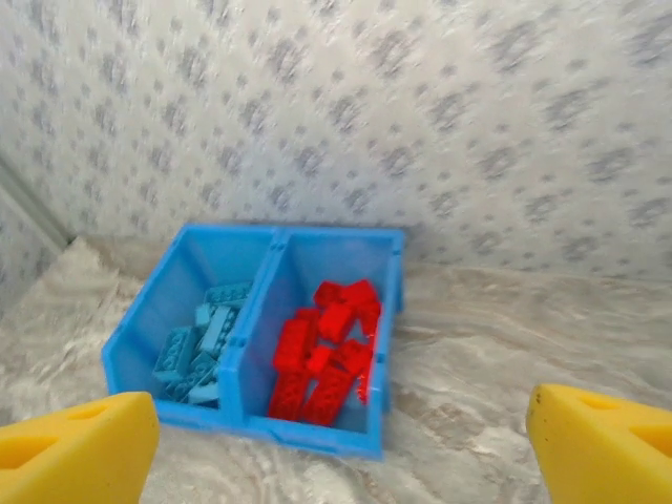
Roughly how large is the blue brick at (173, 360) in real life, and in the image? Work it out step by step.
Real size ≈ 6.8 cm
Edges: (166, 381), (185, 328)
Size in pixels = √((185 − 166)² + (381 − 328)²) = 56 px
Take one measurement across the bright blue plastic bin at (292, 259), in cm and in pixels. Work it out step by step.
Real size ≈ 24.5 cm
Edges: (238, 433), (266, 227)
Size in pixels = √((266 − 238)² + (433 − 227)²) = 208 px
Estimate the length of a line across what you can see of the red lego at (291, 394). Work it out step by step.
Real size ≈ 3.6 cm
Edges: (274, 390), (303, 398)
Size in pixels = √((303 − 274)² + (398 − 390)²) = 30 px
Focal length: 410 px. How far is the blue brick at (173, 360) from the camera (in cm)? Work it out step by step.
Distance from the camera = focal length × real size / size in pixels = 410 × 6.8 / 56 = 49.8 cm
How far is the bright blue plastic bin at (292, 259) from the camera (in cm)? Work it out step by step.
Distance from the camera = focal length × real size / size in pixels = 410 × 24.5 / 208 = 48.3 cm
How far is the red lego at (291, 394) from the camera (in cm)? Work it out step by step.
Distance from the camera = focal length × real size / size in pixels = 410 × 3.6 / 30 = 49.2 cm
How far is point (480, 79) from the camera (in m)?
0.408
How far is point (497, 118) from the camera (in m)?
0.432
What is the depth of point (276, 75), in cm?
45.9
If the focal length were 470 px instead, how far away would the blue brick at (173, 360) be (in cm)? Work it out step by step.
Distance from the camera = focal length × real size / size in pixels = 470 × 6.8 / 56 = 57.1 cm
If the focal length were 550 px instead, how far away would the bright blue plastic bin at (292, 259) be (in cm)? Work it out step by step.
Distance from the camera = focal length × real size / size in pixels = 550 × 24.5 / 208 = 64.8 cm
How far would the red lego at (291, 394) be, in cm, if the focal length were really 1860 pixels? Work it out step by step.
Distance from the camera = focal length × real size / size in pixels = 1860 × 3.6 / 30 = 223.2 cm
